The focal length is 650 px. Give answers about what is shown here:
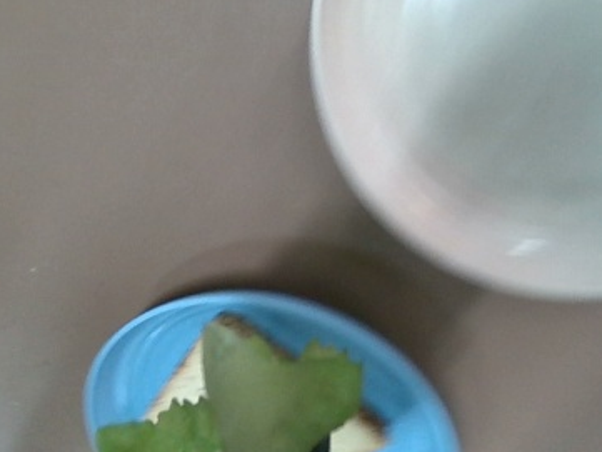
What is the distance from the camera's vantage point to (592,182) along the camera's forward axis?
0.830 ft

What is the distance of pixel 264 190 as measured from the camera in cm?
29.5

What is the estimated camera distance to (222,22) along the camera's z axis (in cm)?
26.3

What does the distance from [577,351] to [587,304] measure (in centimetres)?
2.6

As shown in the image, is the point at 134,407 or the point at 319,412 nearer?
the point at 319,412

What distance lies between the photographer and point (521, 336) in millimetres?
300

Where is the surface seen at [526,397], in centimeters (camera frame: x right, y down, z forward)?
(11.1, 8.5, 31.6)

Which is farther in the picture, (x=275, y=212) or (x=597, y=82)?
(x=275, y=212)

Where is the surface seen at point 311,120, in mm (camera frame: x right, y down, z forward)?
(4, -45, 274)

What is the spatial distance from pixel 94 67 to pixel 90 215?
7.7 cm

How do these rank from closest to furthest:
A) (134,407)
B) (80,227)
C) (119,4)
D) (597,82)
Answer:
(597,82) < (119,4) < (80,227) < (134,407)

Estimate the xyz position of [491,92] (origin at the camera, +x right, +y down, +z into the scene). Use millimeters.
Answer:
(74, -52, 246)

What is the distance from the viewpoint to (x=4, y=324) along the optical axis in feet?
1.238

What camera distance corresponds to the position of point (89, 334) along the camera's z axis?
0.365 meters

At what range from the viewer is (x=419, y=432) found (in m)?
0.329

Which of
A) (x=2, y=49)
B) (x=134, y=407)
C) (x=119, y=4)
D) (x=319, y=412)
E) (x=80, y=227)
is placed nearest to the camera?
(x=319, y=412)

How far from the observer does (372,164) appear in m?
0.259

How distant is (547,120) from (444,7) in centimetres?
6.0

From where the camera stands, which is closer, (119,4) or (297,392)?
(297,392)

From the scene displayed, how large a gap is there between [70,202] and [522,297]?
222mm

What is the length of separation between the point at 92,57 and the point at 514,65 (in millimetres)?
179

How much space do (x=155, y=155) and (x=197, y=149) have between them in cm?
2.1

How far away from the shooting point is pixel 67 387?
0.390 meters
